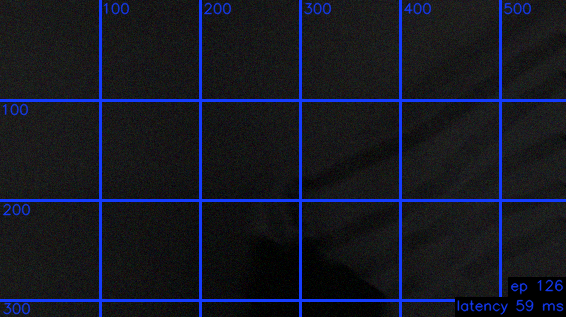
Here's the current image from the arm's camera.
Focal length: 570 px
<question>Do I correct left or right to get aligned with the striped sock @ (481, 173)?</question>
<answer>Right.</answer>
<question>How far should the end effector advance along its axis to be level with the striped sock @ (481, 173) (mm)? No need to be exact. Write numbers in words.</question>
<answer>Forty-four millimetres.</answer>
